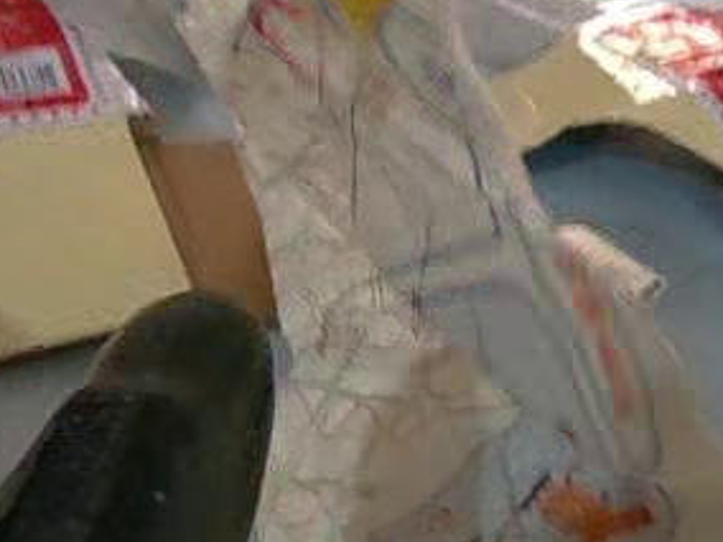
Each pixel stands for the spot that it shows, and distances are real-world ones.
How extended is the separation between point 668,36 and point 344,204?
155 millimetres

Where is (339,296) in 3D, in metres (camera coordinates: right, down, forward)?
(-0.003, 0.004, 0.155)

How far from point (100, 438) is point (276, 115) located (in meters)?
0.10

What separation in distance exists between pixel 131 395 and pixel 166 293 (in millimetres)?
117

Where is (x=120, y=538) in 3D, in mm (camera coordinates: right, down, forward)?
(-15, 17, 67)

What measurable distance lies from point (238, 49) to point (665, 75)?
0.13 m

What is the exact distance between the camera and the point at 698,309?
0.708 feet

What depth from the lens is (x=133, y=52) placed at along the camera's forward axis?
25.9 cm

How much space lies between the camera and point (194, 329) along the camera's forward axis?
0.308 feet

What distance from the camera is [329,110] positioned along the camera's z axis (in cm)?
15.7

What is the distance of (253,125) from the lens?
168 millimetres

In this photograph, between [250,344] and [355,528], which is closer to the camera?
[250,344]

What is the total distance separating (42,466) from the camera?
72 millimetres

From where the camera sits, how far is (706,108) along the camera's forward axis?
240 millimetres

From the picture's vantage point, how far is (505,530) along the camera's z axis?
125 mm

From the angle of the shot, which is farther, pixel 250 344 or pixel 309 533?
pixel 309 533

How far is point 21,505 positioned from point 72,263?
0.445ft

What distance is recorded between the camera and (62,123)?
0.23 meters

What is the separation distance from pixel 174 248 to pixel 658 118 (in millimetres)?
117

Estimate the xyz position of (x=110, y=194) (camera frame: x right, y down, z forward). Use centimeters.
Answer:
(-5.0, -1.6, 21.2)
